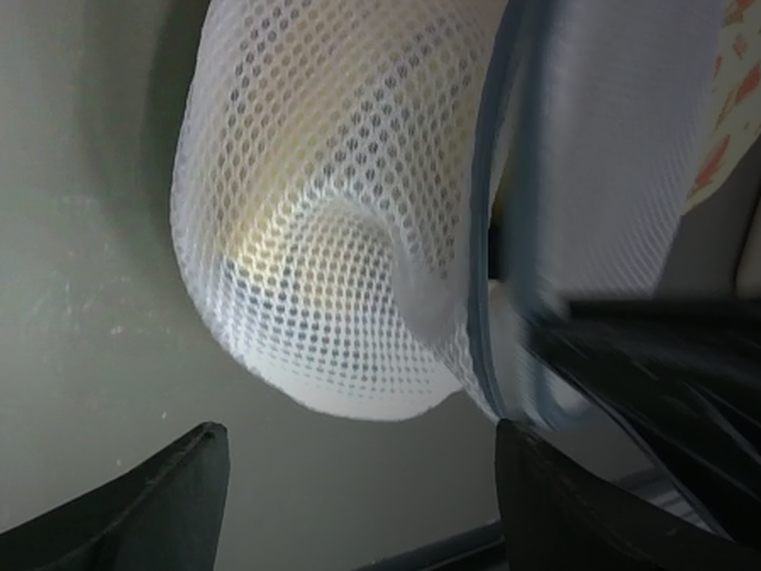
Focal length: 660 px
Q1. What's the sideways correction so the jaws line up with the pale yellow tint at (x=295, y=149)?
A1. The side offset from the fingertips to the pale yellow tint at (x=295, y=149) works out to 1.6 cm left.

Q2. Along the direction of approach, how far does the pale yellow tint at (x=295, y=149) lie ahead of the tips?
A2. The approach depth from the fingertips to the pale yellow tint at (x=295, y=149) is about 6.1 cm.

